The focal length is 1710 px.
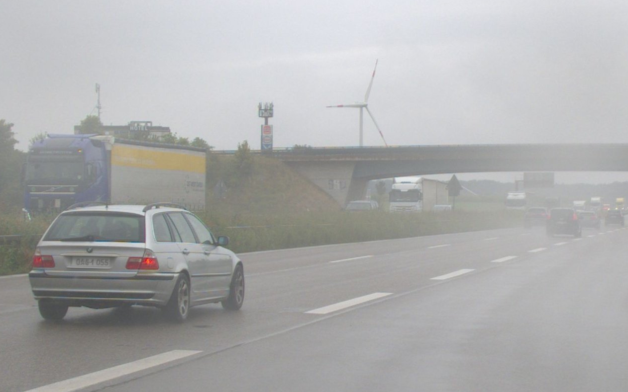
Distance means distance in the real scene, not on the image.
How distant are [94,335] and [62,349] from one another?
5.21 ft

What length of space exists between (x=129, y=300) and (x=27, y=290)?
3.57 feet

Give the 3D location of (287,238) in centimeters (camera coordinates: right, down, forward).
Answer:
(-87, 137, 5568)

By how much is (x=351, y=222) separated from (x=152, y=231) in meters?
48.7

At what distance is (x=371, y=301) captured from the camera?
25294mm

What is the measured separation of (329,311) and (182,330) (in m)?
3.90

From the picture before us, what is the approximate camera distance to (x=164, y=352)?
60.4ft

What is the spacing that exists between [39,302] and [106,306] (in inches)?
28.1

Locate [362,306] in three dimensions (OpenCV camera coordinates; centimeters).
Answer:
(68, 156, 2418)

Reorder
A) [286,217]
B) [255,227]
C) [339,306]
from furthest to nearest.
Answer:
1. [286,217]
2. [255,227]
3. [339,306]

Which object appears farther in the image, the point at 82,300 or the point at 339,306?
the point at 339,306

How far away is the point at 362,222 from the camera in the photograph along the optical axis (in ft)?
226

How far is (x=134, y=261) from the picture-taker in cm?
1855

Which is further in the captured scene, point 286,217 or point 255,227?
point 286,217

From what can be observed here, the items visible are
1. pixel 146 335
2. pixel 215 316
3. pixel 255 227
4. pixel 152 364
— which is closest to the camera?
pixel 152 364

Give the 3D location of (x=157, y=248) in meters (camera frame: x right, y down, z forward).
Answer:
(-1.75, 0.58, 19.03)

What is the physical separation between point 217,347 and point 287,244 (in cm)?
3817

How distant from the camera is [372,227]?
7070 cm

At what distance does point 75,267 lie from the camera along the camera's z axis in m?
18.5

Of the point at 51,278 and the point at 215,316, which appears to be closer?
the point at 51,278

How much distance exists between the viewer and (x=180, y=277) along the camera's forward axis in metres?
20.3

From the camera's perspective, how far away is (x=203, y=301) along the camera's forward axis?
2085cm

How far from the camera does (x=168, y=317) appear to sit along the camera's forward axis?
60.8ft
